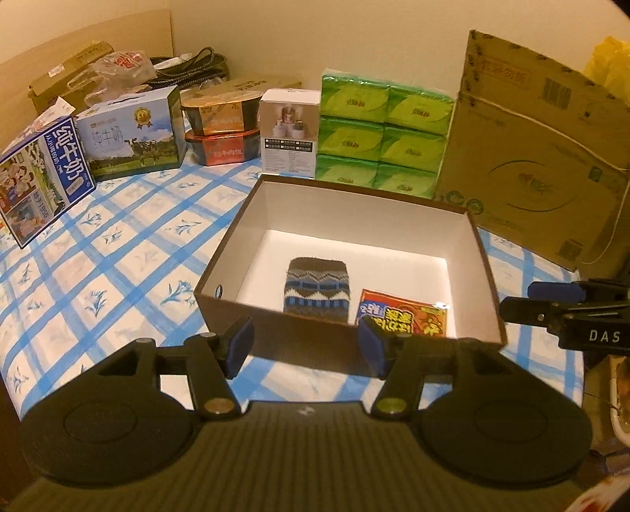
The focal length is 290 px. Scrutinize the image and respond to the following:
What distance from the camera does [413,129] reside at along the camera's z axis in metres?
0.517

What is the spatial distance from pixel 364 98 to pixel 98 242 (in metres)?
0.601

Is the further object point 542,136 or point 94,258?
point 94,258

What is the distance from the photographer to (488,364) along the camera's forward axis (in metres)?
0.077

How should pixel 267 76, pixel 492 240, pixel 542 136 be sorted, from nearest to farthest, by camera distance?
pixel 542 136 < pixel 492 240 < pixel 267 76

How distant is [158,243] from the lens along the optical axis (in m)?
0.496

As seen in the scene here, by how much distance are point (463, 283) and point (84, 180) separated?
34.47 inches

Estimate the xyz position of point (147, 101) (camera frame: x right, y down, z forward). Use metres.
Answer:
(-0.375, -0.352, 0.558)

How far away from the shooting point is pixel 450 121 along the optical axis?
19.11 inches

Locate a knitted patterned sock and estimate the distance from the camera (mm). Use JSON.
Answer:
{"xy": [317, 290], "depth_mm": 413}

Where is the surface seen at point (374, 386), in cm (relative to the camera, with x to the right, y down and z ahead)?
(8.5, 17.0, 33.1)

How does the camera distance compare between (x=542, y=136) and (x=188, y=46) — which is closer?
(x=542, y=136)

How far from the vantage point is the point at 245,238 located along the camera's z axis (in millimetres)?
424

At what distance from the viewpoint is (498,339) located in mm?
258

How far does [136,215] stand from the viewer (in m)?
0.555

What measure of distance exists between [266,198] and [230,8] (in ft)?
3.941

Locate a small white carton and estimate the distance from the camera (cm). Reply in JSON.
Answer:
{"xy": [289, 134], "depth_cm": 60.3}

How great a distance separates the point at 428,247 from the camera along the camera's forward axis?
0.481 m

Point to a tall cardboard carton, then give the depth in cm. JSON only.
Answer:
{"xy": [532, 158], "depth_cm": 40.5}

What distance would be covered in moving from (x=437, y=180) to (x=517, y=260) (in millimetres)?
242

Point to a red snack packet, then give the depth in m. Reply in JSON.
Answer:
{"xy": [402, 317], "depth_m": 0.401}
